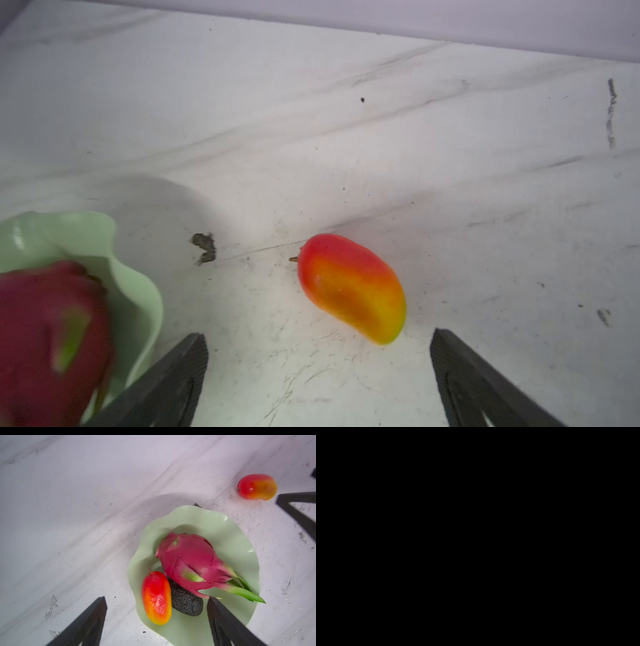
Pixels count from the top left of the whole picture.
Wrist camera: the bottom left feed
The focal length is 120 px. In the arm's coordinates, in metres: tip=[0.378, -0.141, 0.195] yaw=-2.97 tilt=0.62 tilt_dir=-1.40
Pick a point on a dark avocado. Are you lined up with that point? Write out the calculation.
Dark avocado: pixel (185, 601)
Going straight down, the gripper lands at: (156, 581)
Gap right in the image ≈ 0.050 m
Gap up in the image ≈ -0.037 m
Image right, in the arm's axes = (cos(yaw), sin(yaw)) = (cos(-2.97), sin(-2.97)) = (-0.985, -0.171)
Image up, in the arm's axes = (-sin(yaw), cos(yaw)) = (0.171, -0.985)
Move = gap right * image right + gap up * image up = 0.050 * (-0.985, -0.171) + (-0.037) * (0.171, -0.985) = (-0.056, 0.028) m
New position = tip + move = (0.378, -0.141) + (-0.056, 0.028) = (0.322, -0.113) m
Distance to move = sqrt((-0.056)^2 + 0.028^2) = 0.063 m
Lined up (within 0.02 m)? 0.063 >= 0.02, so no
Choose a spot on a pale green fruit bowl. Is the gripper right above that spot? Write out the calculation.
Pale green fruit bowl: pixel (232, 545)
Going straight down, the gripper lands at: (156, 581)
Gap right in the image ≈ 0.143 m
Gap up in the image ≈ 0.055 m
Image right, in the arm's axes = (cos(yaw), sin(yaw)) = (cos(-2.97), sin(-2.97)) = (-0.985, -0.171)
Image up, in the arm's axes = (-sin(yaw), cos(yaw)) = (0.171, -0.985)
Move = gap right * image right + gap up * image up = 0.143 * (-0.985, -0.171) + 0.055 * (0.171, -0.985) = (-0.131, -0.079) m
New position = tip + move = (0.378, -0.141) + (-0.131, -0.079) = (0.247, -0.220) m
Distance to move = sqrt((-0.131)^2 + (-0.079)^2) = 0.153 m
Lined up (within 0.02 m)? 0.153 >= 0.02, so no
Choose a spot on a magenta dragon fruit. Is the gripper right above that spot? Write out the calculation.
Magenta dragon fruit: pixel (190, 563)
Going straight down, the gripper lands at: (156, 581)
Gap right in the image ≈ 0.051 m
Gap up in the image ≈ 0.026 m
Image right, in the arm's axes = (cos(yaw), sin(yaw)) = (cos(-2.97), sin(-2.97)) = (-0.985, -0.171)
Image up, in the arm's axes = (-sin(yaw), cos(yaw)) = (0.171, -0.985)
Move = gap right * image right + gap up * image up = 0.051 * (-0.985, -0.171) + 0.026 * (0.171, -0.985) = (-0.046, -0.034) m
New position = tip + move = (0.378, -0.141) + (-0.046, -0.034) = (0.332, -0.175) m
Distance to move = sqrt((-0.046)^2 + (-0.034)^2) = 0.057 m
Lined up (within 0.02 m)? 0.057 >= 0.02, so no
